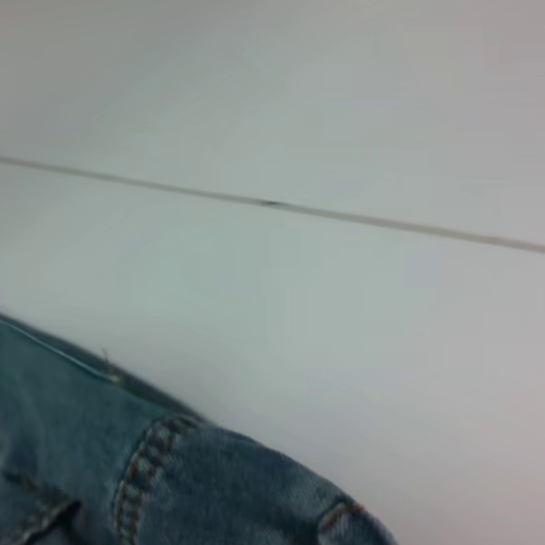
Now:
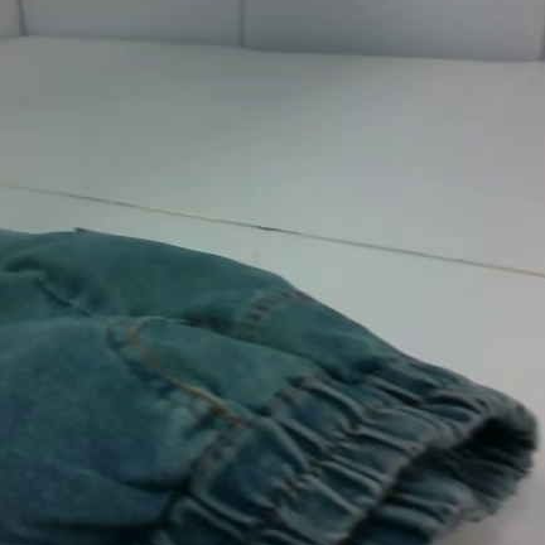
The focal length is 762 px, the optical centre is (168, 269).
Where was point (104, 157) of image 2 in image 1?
[69, 90]
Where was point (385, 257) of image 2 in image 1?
[396, 244]
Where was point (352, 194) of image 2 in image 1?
[354, 125]
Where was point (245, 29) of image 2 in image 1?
out of view
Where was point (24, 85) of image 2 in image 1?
out of view
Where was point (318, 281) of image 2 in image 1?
[325, 300]
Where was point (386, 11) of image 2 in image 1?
out of view
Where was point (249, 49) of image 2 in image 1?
out of view
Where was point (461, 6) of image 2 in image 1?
out of view
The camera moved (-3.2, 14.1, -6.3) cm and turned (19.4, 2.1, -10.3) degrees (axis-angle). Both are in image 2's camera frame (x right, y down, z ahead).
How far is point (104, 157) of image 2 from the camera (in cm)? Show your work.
In image 1: (69, 90)
Lens distortion: small
Corrected for the turn = (69, 90) rotated by (-19.4, -2.1, 10.3) degrees = (53, 333)
Disparity in y = 333 - 157 = 176 px
Pixels from centre = 333 - 269 = 64 px
Depth = (focal length * move down - pixels from centre * move ahead) / disparity = (762 * 14.1 - 64 * (-6.3)) / 176 = (10744.2 - (-403.2)) / 176 = 11147.4 / 176 = 63.3 cm
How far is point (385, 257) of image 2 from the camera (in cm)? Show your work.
In image 1: (396, 244)
Lens distortion: small
Corrected for the turn = (396, 244) rotated by (-19.4, -2.1, 10.3) degrees = (355, 549)
Disparity in y = 549 - 257 = 292 px
Pixels from centre = 549 - 269 = 280 px
Depth = (focal length * move down - pixels from centre * move ahead) / disparity = (762 * 14.1 - 280 * (-6.3)) / 292 = (10744.2 - (-1764)) / 292 = 12508.2 / 292 = 42.8 cm
